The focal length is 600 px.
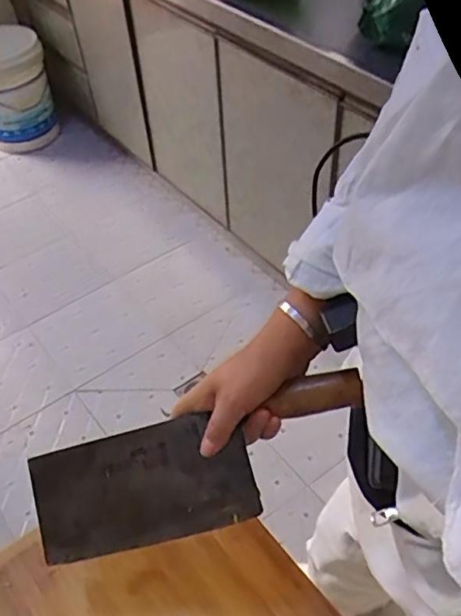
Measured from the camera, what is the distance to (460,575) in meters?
0.171

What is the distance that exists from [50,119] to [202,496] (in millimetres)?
2137

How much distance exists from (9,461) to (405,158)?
142.6cm

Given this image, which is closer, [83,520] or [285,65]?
[83,520]

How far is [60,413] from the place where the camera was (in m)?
1.549

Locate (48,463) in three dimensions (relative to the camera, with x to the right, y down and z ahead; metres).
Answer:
(-0.156, 0.133, 0.503)

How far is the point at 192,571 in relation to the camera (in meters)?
0.545

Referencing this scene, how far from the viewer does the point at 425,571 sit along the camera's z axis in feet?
1.415

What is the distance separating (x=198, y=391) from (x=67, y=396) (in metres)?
1.189

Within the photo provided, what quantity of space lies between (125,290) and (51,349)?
29.4cm

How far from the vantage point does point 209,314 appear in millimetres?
1737

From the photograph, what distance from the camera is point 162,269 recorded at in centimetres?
190.1

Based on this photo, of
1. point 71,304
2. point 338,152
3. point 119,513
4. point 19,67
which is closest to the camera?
point 119,513

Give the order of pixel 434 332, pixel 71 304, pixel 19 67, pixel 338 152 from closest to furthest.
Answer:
pixel 434 332, pixel 338 152, pixel 71 304, pixel 19 67

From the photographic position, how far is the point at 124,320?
5.770 ft

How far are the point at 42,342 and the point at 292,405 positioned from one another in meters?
1.391

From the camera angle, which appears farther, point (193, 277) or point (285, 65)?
point (193, 277)

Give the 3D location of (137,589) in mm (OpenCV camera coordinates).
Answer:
(-87, 264, 540)

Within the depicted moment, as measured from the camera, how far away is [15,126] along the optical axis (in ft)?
7.297

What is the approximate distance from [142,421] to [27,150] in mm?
1286

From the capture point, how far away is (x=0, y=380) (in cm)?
164.0

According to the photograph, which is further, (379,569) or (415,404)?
(379,569)

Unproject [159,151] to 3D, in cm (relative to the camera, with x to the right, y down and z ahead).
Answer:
(-21.0, -45.8, 181.2)
